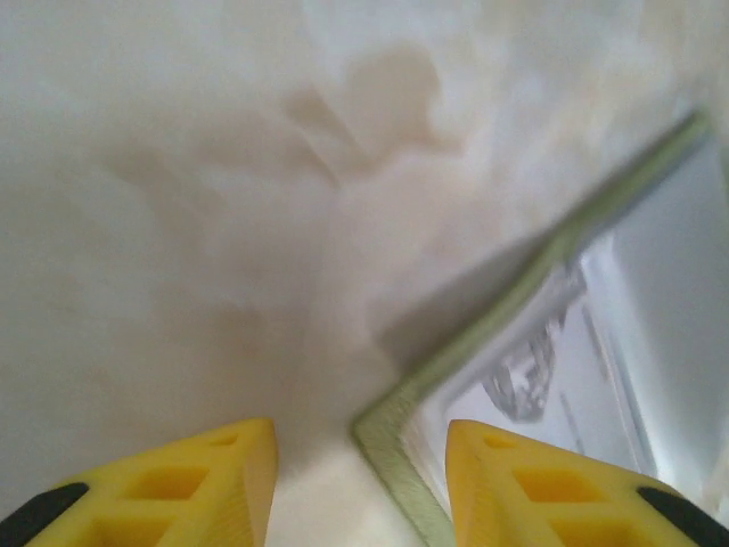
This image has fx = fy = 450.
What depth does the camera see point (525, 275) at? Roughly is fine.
Maybe 13 cm.
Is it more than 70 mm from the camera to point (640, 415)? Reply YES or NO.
YES
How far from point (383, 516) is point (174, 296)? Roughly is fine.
It's about 8 cm.
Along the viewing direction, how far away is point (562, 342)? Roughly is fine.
Somewhere near 12 cm.
